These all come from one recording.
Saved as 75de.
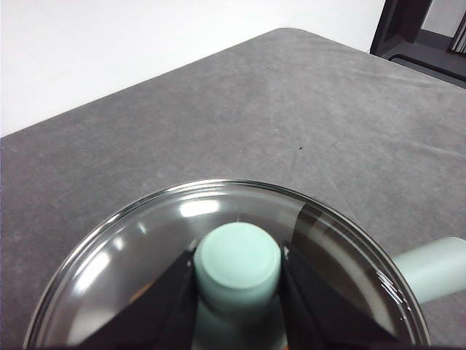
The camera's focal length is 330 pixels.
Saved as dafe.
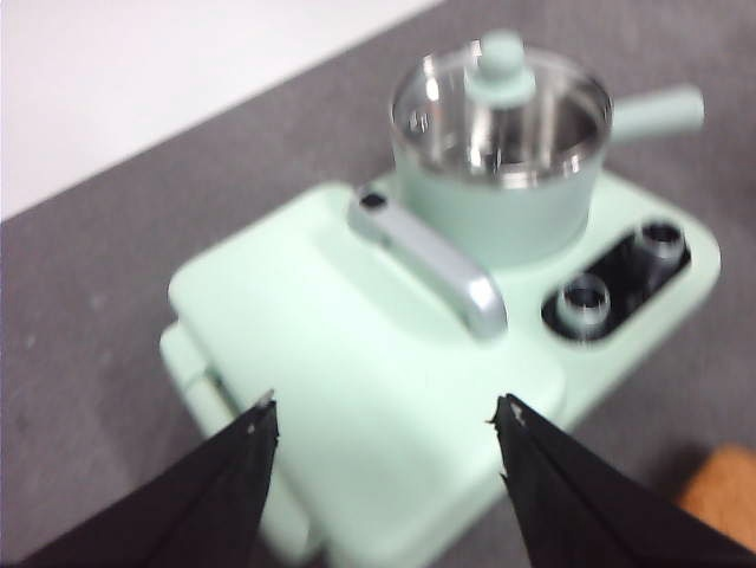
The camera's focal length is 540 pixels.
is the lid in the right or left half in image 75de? Left
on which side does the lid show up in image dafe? Right
